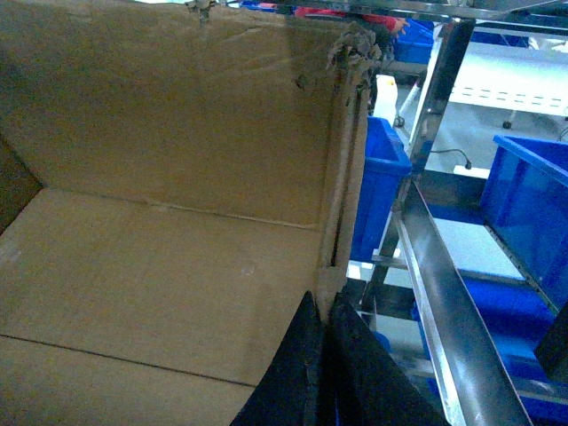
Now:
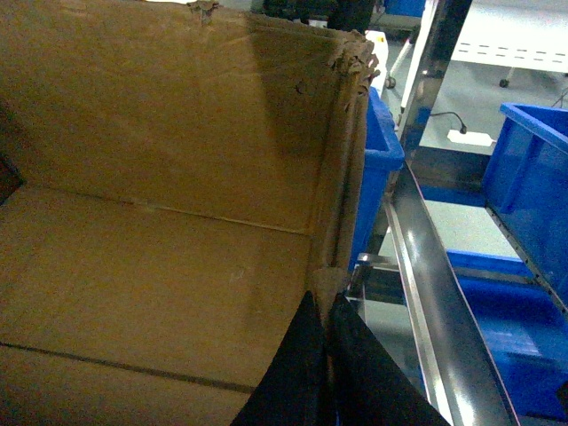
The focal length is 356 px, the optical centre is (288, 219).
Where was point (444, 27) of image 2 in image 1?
[444, 70]
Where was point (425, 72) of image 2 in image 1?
[429, 110]
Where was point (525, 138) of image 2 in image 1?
[514, 163]
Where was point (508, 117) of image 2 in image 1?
[499, 145]
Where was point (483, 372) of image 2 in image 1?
[474, 328]
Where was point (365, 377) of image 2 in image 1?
on the gripper
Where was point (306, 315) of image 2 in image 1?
on the gripper
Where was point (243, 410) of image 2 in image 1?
on the gripper
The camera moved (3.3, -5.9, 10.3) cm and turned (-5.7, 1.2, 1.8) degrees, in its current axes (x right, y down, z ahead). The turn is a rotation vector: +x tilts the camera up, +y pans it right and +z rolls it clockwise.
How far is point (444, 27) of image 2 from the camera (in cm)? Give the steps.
In image 1: (444, 70)
Lens distortion: small
With the camera's turn undone = (444, 70) rotated by (5.7, -1.2, -1.8) degrees = (437, 23)
Shift in x = 437 - 444 = -7 px, too small to triangulate
Depth ~ 54.5 cm
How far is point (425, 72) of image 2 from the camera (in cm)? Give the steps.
In image 1: (429, 110)
Lens distortion: small
With the camera's turn undone = (429, 110) rotated by (5.7, -1.2, -1.8) degrees = (421, 67)
Shift in y = 67 - 72 = -5 px, too small to triangulate
Depth ~ 59.6 cm
